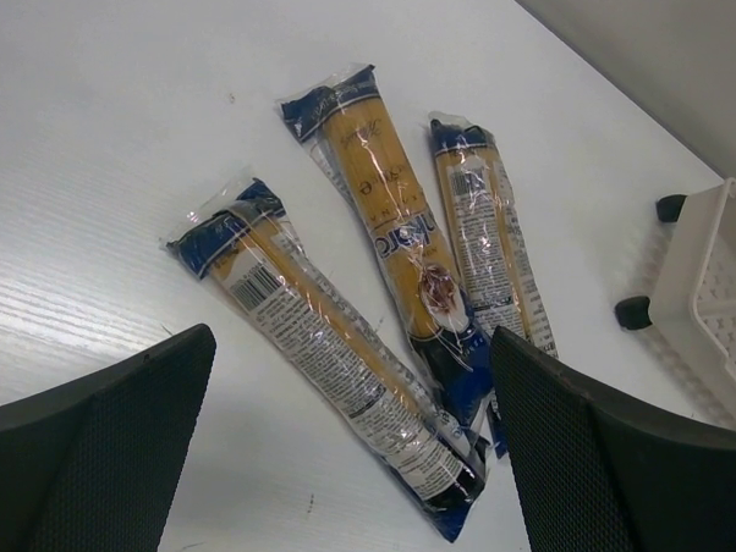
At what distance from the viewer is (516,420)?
117 millimetres

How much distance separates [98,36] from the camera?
303 mm

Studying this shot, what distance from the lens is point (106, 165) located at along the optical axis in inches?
11.51

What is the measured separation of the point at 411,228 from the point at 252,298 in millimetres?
125

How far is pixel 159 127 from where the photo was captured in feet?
1.023

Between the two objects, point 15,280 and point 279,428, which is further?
point 279,428

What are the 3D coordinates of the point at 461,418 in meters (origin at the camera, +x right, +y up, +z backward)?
(0.068, -0.103, -0.347)

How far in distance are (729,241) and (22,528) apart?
0.703m

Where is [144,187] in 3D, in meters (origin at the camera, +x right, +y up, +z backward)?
(-0.140, 0.056, -0.301)

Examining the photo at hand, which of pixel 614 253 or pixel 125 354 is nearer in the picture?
pixel 125 354

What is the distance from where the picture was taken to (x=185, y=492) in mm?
283

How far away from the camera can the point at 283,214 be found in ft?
1.025

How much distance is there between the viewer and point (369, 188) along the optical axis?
0.346 meters

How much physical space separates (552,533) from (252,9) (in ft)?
1.269

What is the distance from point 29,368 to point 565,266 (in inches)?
17.62

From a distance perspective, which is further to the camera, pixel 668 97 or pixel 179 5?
pixel 668 97

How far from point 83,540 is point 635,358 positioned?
21.56 inches

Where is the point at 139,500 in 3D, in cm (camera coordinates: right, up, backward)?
(-4.9, -4.8, -10.2)

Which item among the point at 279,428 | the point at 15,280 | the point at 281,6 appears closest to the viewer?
the point at 15,280

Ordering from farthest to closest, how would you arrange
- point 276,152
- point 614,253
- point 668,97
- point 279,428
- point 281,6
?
point 668,97 → point 614,253 → point 281,6 → point 276,152 → point 279,428

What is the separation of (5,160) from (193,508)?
0.747 ft

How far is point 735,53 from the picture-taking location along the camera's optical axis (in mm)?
540

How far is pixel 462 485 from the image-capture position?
33.0 centimetres
